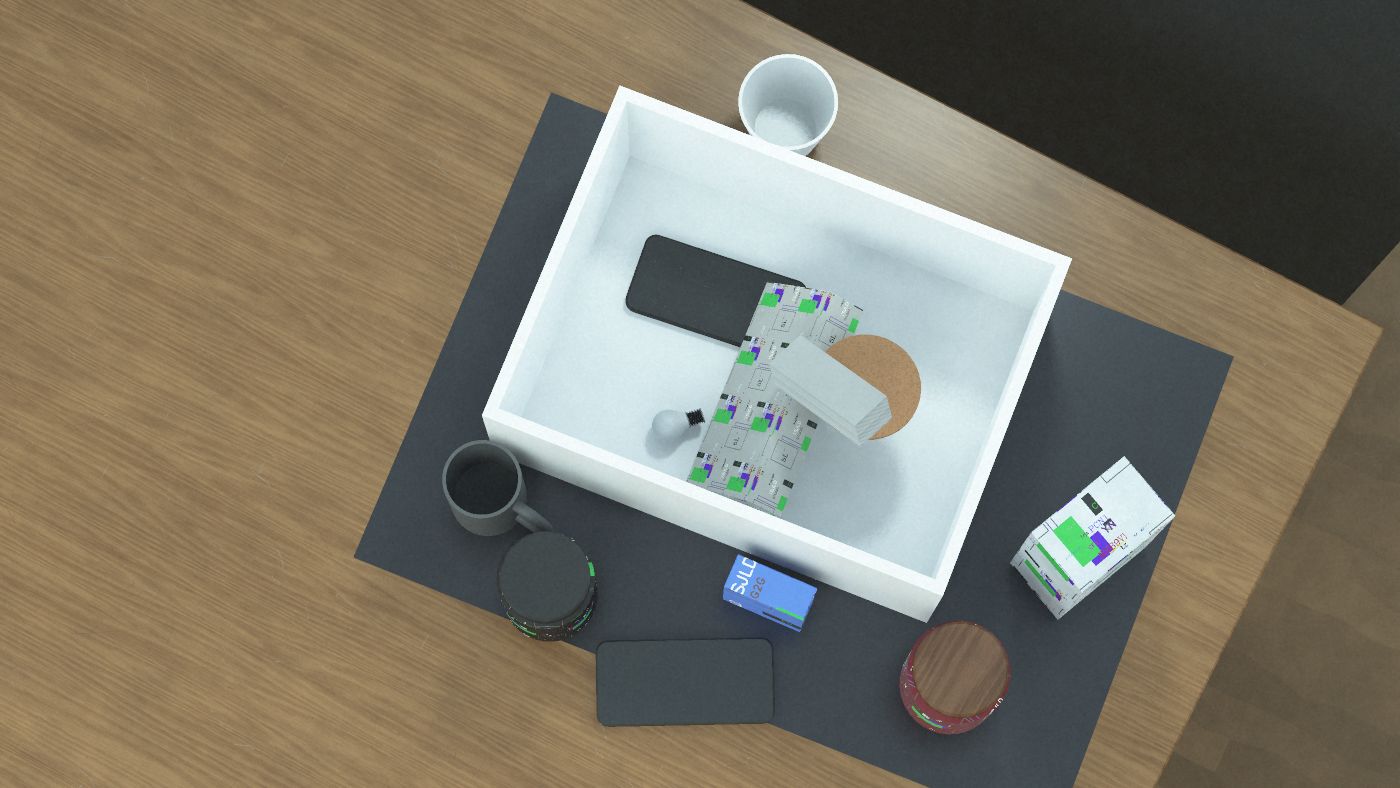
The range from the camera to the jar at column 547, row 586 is 9 feet.
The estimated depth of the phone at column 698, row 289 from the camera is 9 feet.
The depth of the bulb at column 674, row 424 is 9 feet.
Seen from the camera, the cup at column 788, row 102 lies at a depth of 9 feet.
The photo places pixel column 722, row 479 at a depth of 9 feet.
